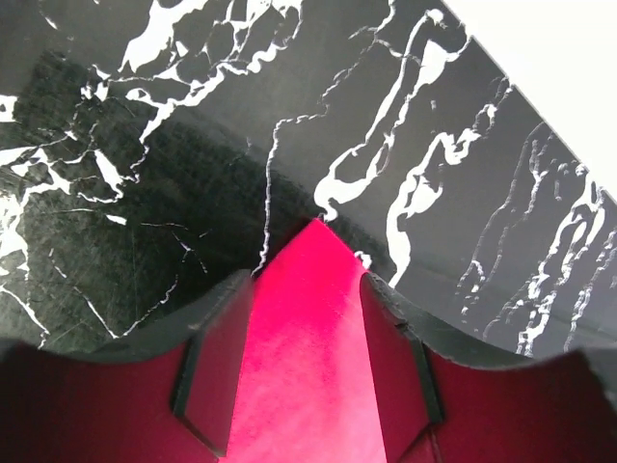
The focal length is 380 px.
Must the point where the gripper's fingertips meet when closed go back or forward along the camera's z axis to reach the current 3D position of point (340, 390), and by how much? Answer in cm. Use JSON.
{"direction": "forward", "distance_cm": 3.2}

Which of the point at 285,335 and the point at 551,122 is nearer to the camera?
the point at 285,335

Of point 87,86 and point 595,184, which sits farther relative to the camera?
point 595,184

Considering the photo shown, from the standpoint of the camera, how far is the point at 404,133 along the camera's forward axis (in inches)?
6.77

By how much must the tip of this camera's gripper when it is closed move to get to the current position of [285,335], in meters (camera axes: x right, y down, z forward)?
(-0.009, 0.024, 0.014)

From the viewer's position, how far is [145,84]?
124mm

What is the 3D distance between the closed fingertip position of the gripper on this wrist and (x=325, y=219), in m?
0.031

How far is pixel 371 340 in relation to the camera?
128 millimetres

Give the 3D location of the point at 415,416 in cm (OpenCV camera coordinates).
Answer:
(2.2, 3.7, 7.7)

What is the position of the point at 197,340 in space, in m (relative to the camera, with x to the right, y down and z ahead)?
(-0.024, 0.023, 0.081)

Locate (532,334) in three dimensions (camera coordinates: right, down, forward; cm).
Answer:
(14.8, 6.6, 24.7)

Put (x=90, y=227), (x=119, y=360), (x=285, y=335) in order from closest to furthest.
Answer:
(x=119, y=360) < (x=90, y=227) < (x=285, y=335)

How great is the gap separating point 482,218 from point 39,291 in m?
0.203

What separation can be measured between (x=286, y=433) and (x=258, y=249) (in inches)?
3.54

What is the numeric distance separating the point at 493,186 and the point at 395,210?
0.215 ft

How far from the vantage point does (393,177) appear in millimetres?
174

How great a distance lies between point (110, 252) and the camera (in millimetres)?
130

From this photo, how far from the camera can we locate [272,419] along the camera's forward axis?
0.556ft

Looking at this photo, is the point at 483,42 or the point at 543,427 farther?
the point at 483,42

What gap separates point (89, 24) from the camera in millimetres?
114

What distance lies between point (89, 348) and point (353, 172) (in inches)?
4.85

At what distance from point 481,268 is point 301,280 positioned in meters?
0.114

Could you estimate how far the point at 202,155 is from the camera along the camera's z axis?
137mm

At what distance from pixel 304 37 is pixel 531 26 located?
12.9cm

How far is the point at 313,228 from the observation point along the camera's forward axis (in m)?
0.160

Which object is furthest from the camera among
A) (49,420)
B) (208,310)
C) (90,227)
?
(90,227)

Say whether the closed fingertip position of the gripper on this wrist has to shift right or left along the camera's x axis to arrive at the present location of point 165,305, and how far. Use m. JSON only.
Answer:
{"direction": "left", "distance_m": 0.053}
